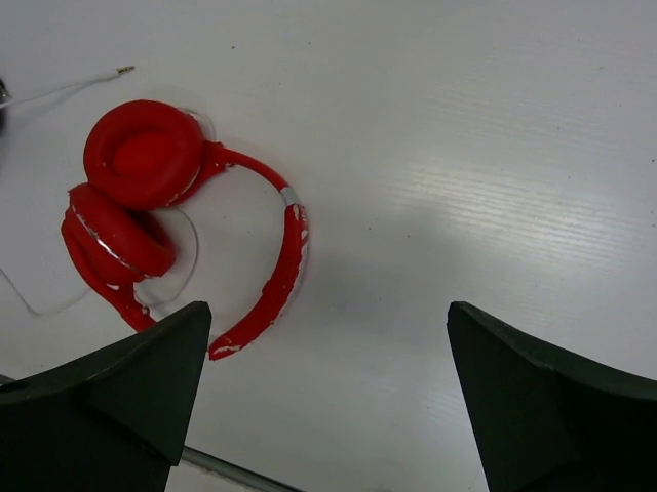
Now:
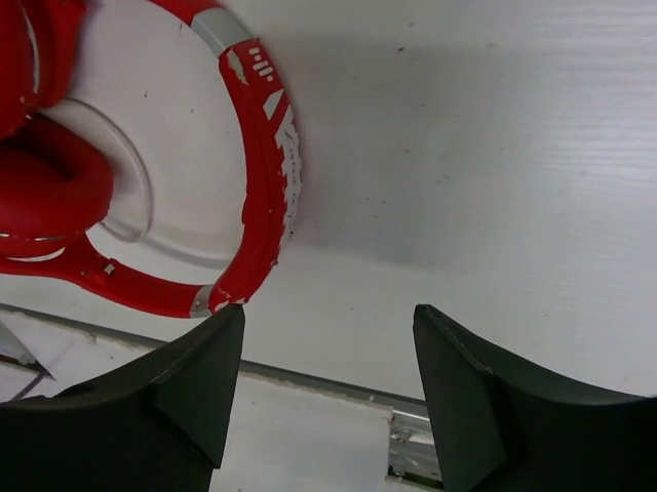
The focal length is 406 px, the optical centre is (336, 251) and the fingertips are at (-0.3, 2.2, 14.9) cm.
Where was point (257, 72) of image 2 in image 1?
[302, 218]
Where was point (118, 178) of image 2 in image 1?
[177, 259]
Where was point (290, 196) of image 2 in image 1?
[295, 284]
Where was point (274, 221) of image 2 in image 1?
[283, 294]
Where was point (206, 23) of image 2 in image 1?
[285, 192]
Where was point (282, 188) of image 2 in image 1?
[295, 276]
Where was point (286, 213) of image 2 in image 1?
[290, 293]
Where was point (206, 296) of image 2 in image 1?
[212, 342]
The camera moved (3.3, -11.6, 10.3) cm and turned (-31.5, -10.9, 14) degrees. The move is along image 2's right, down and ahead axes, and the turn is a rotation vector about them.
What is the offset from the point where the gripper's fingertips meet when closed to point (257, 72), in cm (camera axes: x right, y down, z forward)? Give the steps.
In image 1: (302, 218)
Lens distortion: small
Without the rotation = (302, 218) rotated by (31.5, 10.9, -14) degrees = (341, -42)
Parallax in y = -42 - 72 = -114 px
Pixels from centre = -42 - 251 = -293 px
Depth = (focal length × move down - pixels from centre × move ahead) / parallax = (406 × (-11.6) - (-293) × 10.3) / (-114) = (-4709.6 - (-3017.9)) / (-114) = -1691.7 / (-114) = 14.8 cm
Right of the camera = (x - centre x) × depth / focal length = (257 - 336) × 14.8 / 406 = -2.9 cm
Down from the camera = (y - centre y) × depth / focal length = (72 - 251) × 14.8 / 406 = -6.5 cm
From the fingertips = (right, down, depth) - fingertips = (-2.9, -6.5, 14.8) - (-0.3, 2.2, 14.9) = (-2.6, -8.7, -0.1) cm
Between the fingers? no
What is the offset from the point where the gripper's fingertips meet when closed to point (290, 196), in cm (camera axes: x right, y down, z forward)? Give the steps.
In image 1: (295, 284)
Lens distortion: small
Without the rotation = (295, 284) rotated by (31.5, 10.9, -14) degrees = (354, 48)
Parallax in y = 48 - 196 = -148 px
Pixels from centre = 48 - 251 = -203 px
Depth = (focal length × move down - pixels from centre × move ahead) / parallax = (406 × (-11.6) - (-203) × 10.3) / (-148) = (-4709.6 - (-2090.9)) / (-148) = -2618.7 / (-148) = 17.7 cm
Right of the camera = (x - centre x) × depth / focal length = (290 - 336) × 17.7 / 406 = -2.0 cm
Down from the camera = (y - centre y) × depth / focal length = (196 - 251) × 17.7 / 406 = -2.4 cm
From the fingertips = (right, down, depth) - fingertips = (-2.0, -2.4, 17.7) - (-0.3, 2.2, 14.9) = (-1.7, -4.6, 2.8) cm
Between the fingers? no
